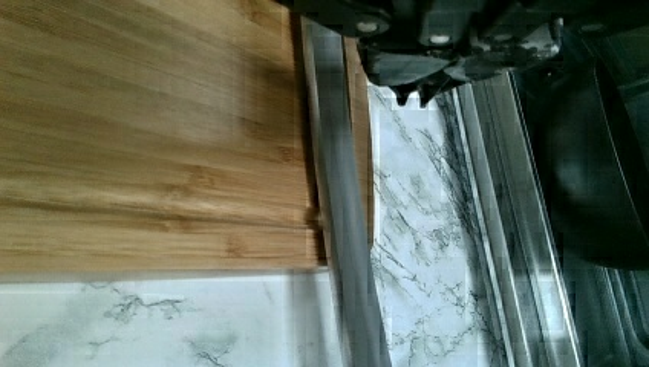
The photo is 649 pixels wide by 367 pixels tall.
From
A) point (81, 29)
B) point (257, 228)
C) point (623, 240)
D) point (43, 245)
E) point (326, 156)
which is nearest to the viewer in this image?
point (43, 245)

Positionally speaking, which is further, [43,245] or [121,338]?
[121,338]

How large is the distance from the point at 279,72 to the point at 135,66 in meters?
0.064

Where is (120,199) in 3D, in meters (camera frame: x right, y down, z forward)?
(-0.058, 0.006, 0.129)

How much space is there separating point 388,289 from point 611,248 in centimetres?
17.9

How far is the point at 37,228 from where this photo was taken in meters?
0.112

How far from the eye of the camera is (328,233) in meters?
0.180

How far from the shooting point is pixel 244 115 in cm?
17.2

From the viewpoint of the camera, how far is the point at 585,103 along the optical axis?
12.81 inches

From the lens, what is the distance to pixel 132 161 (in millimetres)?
135

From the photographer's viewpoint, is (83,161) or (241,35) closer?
(83,161)

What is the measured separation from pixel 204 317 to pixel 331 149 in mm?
77

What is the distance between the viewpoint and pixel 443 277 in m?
0.295

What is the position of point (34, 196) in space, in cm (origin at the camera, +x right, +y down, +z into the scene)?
(-7.1, 0.4, 11.4)

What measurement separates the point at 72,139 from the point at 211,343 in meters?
0.079

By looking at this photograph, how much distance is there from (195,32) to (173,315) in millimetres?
96

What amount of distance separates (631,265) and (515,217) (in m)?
0.090

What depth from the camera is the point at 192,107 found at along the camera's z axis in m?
0.155

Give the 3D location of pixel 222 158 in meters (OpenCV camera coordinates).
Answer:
(-0.037, -0.007, 0.159)

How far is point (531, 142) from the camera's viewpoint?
1.164 feet

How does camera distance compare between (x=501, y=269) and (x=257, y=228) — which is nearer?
(x=257, y=228)

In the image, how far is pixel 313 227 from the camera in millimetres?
184

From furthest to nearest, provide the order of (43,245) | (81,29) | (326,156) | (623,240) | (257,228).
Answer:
(623,240), (326,156), (257,228), (81,29), (43,245)
